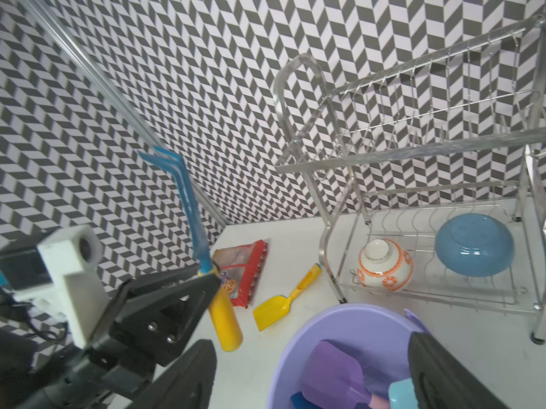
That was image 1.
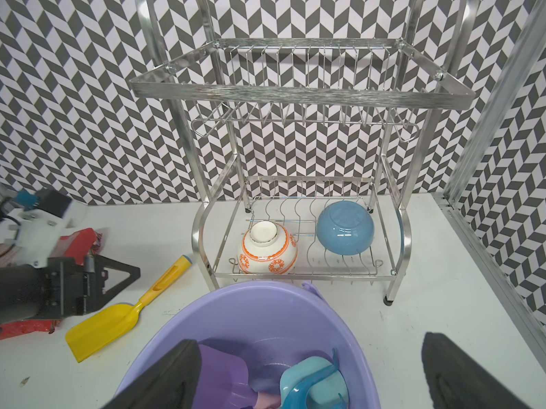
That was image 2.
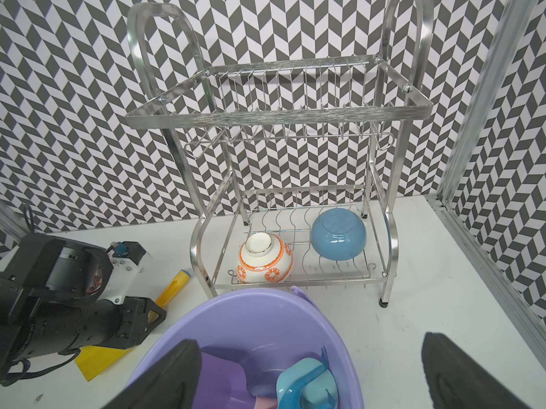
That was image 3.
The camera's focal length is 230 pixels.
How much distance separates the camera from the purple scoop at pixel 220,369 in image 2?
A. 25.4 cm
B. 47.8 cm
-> A
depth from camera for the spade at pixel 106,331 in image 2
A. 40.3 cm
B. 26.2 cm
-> A
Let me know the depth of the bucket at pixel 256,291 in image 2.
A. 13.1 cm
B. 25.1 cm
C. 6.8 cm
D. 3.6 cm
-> B
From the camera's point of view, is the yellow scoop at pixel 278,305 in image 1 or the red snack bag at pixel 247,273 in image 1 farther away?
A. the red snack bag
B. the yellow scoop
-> A
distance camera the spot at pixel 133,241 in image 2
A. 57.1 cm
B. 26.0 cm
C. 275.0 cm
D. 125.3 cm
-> A
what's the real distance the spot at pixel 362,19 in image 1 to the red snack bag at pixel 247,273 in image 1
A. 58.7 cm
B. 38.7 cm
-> A
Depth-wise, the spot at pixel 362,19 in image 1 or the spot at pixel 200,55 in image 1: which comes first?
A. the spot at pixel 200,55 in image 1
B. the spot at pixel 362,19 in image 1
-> B
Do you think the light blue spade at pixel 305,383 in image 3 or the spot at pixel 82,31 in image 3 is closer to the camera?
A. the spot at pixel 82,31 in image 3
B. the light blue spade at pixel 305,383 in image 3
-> B
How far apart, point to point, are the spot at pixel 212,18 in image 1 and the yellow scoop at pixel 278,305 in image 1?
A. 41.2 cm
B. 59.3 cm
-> B
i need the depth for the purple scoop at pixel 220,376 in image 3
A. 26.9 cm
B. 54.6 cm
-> A
